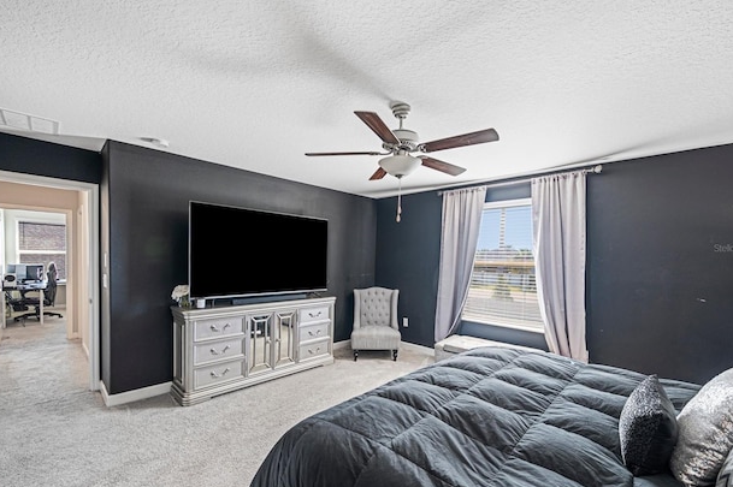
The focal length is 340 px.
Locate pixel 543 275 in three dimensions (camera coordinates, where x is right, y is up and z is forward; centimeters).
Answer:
(202, -37, 384)

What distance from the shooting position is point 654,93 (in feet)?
6.67

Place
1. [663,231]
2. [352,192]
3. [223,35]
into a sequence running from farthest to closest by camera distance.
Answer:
[352,192]
[663,231]
[223,35]

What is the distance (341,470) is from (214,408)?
2366 mm

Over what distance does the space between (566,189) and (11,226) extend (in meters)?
10.8

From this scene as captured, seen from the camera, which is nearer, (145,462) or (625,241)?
(145,462)

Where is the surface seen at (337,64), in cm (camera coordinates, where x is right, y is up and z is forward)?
(-15, 94, 181)

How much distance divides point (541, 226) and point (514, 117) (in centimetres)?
187

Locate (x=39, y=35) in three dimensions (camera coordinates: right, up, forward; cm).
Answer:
(-153, 97, 163)

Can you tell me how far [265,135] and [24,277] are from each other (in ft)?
24.7

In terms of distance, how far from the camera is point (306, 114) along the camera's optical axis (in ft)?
8.13

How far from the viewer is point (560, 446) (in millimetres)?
1307

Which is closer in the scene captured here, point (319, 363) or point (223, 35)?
point (223, 35)

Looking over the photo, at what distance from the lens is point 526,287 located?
165 inches

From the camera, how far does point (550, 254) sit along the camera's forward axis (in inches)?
149

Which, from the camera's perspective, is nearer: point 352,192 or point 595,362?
point 595,362

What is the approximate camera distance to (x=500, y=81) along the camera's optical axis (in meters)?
1.95

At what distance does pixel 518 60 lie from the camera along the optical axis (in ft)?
5.73

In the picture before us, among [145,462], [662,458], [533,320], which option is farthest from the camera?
[533,320]

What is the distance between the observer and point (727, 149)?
9.46 ft

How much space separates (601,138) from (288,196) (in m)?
3.48

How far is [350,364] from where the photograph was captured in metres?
4.43

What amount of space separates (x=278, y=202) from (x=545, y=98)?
3281 mm
